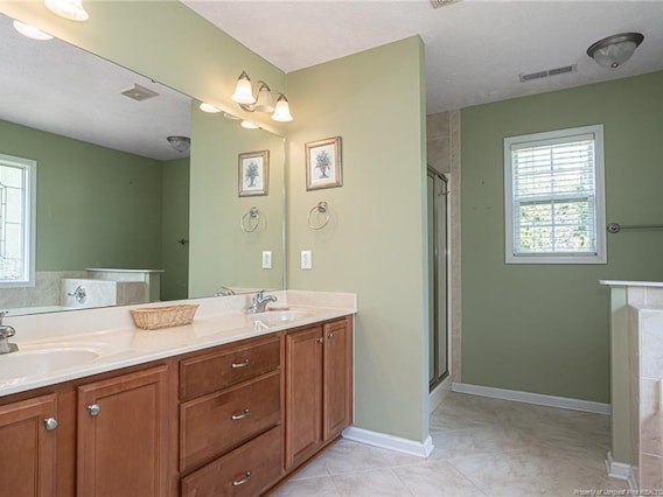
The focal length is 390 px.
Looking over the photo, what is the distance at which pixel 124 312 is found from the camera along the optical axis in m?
1.75

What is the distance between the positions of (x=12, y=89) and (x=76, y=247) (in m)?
0.64

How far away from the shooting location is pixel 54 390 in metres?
1.04

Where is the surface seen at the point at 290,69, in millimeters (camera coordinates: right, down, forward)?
(-293, -1264, 2718)

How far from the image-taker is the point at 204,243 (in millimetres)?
2206

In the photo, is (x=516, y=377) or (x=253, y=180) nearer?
(x=253, y=180)

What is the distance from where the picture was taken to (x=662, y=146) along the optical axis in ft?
9.10

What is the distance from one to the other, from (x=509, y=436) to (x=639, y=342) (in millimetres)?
1113

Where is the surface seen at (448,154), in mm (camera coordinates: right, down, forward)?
(1063, -852, 3519)

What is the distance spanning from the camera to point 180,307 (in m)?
1.89

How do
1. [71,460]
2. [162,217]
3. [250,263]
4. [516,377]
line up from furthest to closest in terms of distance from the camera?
1. [516,377]
2. [250,263]
3. [162,217]
4. [71,460]

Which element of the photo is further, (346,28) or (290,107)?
(290,107)

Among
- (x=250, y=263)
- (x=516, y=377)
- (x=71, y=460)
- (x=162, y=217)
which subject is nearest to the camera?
(x=71, y=460)

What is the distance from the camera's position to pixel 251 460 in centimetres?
165

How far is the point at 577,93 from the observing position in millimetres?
3036

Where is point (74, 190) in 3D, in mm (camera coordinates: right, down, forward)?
(-1089, -244, 1616)

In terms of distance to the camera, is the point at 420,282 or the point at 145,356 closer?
the point at 145,356

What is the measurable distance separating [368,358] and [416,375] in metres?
0.31

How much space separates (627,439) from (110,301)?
104 inches

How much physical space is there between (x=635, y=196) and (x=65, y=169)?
3.54m

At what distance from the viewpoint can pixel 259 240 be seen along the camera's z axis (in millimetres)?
2571

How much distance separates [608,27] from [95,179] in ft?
9.50

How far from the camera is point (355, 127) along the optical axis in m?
2.49
